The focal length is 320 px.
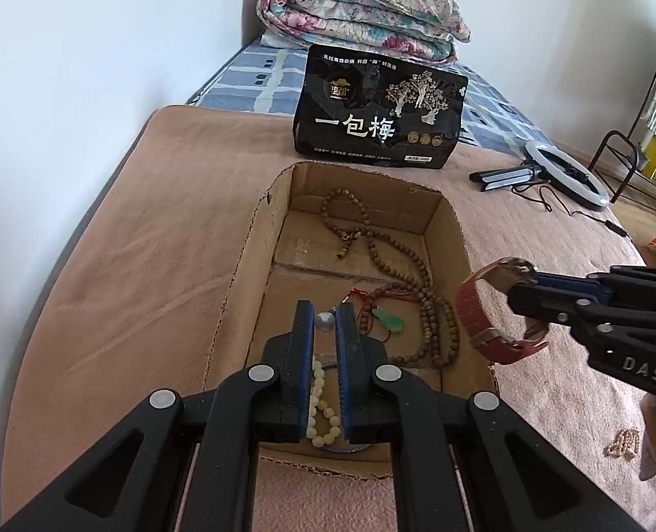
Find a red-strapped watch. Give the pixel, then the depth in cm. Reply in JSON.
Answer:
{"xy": [485, 318], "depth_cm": 13.8}

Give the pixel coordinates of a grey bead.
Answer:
(323, 322)

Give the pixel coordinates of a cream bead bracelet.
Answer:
(323, 408)

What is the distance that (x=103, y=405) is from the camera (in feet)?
0.575

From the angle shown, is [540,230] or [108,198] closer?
[108,198]

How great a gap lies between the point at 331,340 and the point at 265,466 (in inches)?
4.38

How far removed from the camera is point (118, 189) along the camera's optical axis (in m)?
0.311

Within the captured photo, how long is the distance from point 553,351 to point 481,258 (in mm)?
140

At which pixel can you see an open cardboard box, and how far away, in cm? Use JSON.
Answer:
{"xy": [248, 266], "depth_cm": 22.6}

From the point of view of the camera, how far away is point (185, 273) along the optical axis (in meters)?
0.264

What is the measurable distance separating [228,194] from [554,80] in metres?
1.985

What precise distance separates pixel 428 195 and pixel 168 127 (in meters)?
0.374

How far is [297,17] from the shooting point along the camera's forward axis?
0.767m

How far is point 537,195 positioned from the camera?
1.562ft

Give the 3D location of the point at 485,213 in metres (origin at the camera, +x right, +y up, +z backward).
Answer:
(0.221, 0.069, -0.404)

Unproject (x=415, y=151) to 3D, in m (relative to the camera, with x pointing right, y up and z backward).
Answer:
(0.125, 0.160, -0.420)

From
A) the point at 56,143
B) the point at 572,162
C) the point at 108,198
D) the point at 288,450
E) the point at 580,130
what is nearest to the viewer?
the point at 288,450

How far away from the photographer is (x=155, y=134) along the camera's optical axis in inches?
15.00

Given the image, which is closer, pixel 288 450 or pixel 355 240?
pixel 288 450

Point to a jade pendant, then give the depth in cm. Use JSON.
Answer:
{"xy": [388, 319], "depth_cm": 26.6}

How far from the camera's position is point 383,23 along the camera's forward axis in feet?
2.643

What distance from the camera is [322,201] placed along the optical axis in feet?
1.070
